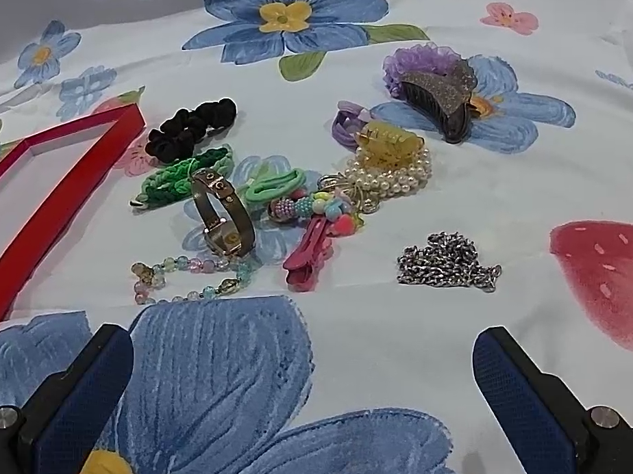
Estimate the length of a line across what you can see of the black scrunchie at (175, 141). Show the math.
Real span ≈ 8.8 cm
Edge pixels: (153, 157), (229, 99)
Span in the image = √((229 − 153)² + (157 − 99)²) = 96 px
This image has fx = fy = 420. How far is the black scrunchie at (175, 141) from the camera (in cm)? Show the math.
Distance = focal length × real span ÷ span in the image = 420 × 8.8 ÷ 96 = 38.5 cm
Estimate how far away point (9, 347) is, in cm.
19.8
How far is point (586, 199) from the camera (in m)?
0.234
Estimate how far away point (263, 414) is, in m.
0.167
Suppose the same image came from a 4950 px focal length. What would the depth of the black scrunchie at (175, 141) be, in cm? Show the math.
Distance = focal length × real span ÷ span in the image = 4950 × 8.8 ÷ 96 = 453.8 cm
